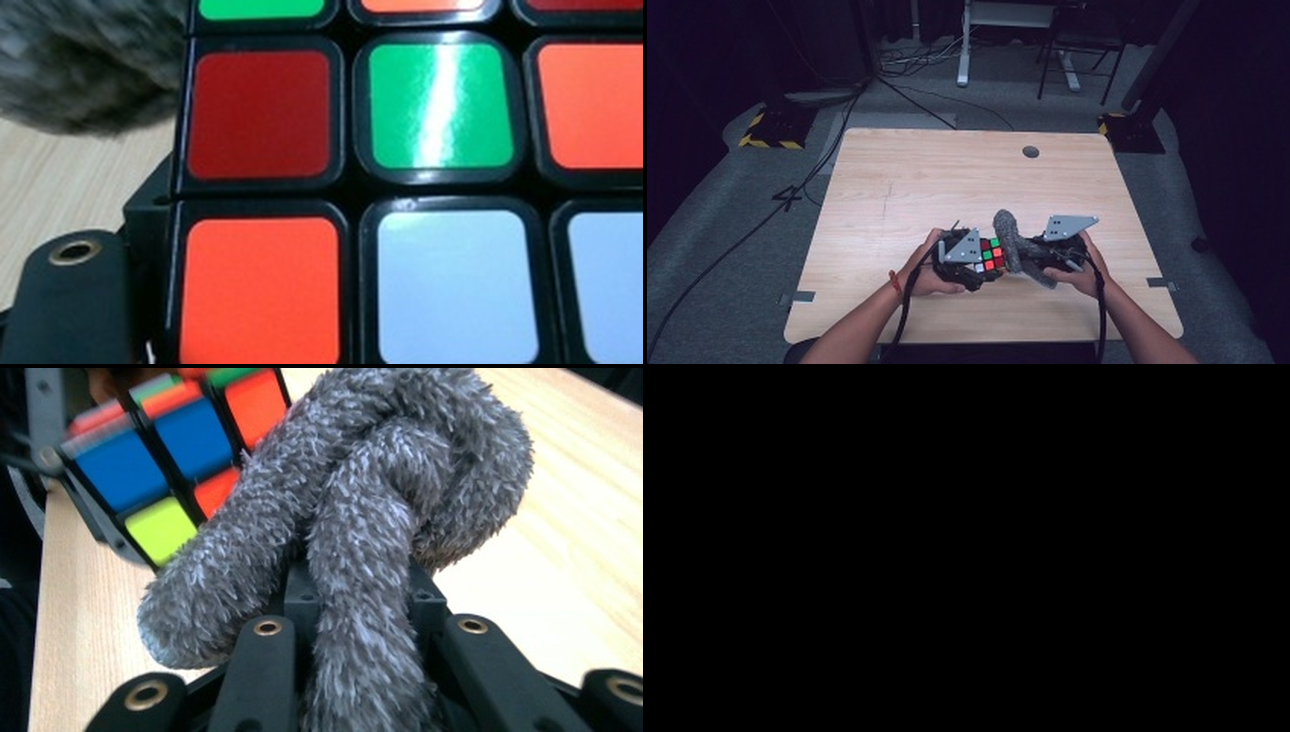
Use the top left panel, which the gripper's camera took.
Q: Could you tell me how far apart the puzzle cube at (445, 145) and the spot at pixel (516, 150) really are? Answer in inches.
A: about 0.4 inches
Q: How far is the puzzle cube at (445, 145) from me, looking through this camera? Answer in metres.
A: about 0.070 metres
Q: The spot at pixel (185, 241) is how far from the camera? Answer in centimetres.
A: about 7.1 centimetres
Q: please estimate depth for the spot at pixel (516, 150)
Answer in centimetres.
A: about 6.9 centimetres
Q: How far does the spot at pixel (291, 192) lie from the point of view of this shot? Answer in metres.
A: about 0.071 metres
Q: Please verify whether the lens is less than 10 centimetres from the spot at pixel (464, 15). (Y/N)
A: Y
